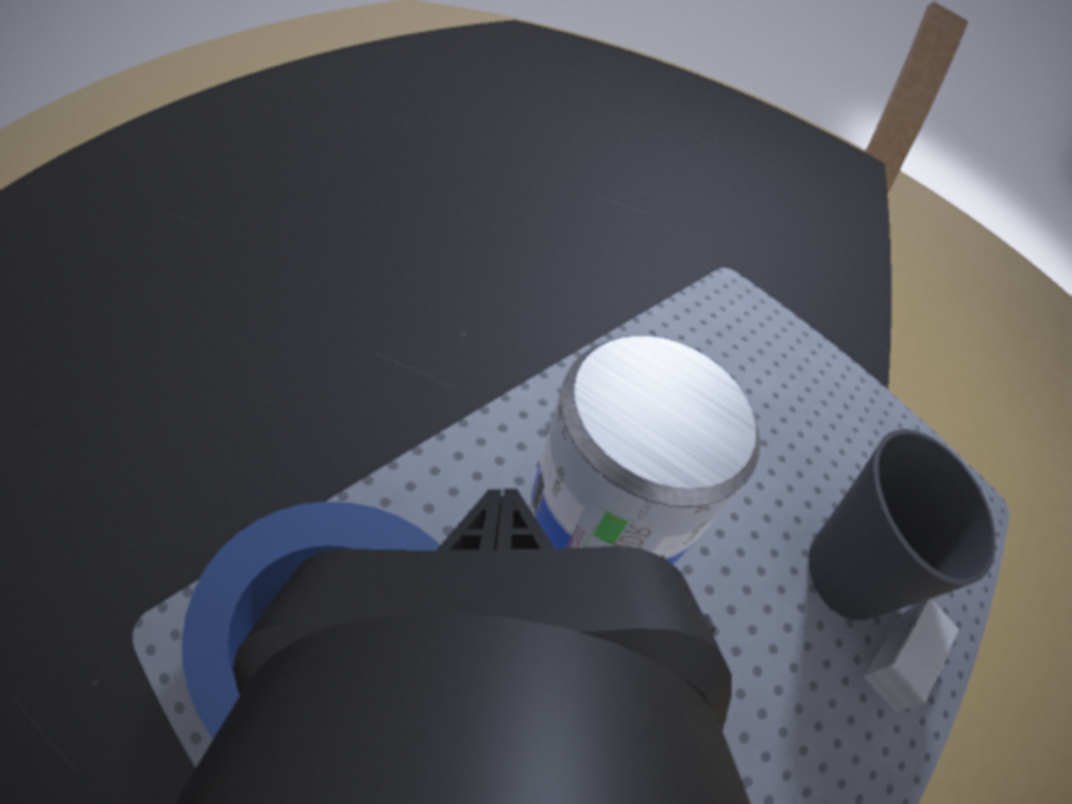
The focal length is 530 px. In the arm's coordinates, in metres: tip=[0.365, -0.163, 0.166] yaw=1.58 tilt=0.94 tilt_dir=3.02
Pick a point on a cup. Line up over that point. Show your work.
Cup: at (925, 513)
Going straight down, the gripper lands at: (484, 603)
Error right in the image ≈ 0.246 m
Error up in the image ≈ 0.025 m
Image right, in the arm's axes = (cos(yaw), sin(yaw)) = (cos(1.58), sin(1.58)) = (-0.009, 1.000)
Image up, in the arm's axes = (-sin(yaw), cos(yaw)) = (-1.000, -0.009)
Move = error right * image right + error up * image up = 0.246 * (-0.009, 1.000) + 0.025 * (-1.000, -0.009) = (-0.027, 0.246) m
Goal = tip + move = (0.365, -0.163) + (-0.027, 0.246) = (0.338, 0.083) m
Length of the move = sqrt((-0.027)^2 + 0.246^2) = 0.247 m
Lined up to begin with (within 0.02 m)? 0.247 >= 0.02, so no
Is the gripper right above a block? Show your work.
Block: at (912, 655)
Going straight down, the gripper lands at: (484, 603)
Error right in the image ≈ 0.219 m
Error up in the image ≈ -0.052 m
Image right, in the arm's axes = (cos(yaw), sin(yaw)) = (cos(1.58), sin(1.58)) = (-0.009, 1.000)
Image up, in the arm's axes = (-sin(yaw), cos(yaw)) = (-1.000, -0.009)
Move = error right * image right + error up * image up = 0.219 * (-0.009, 1.000) + (-0.052) * (-1.000, -0.009) = (0.050, 0.219) m
Goal = tip + move = (0.365, -0.163) + (0.050, 0.219) = (0.415, 0.056) m
Length of the move = sqrt(0.050^2 + 0.219^2) = 0.225 m
Lined up (within 0.02 m)? 0.225 >= 0.02, so no
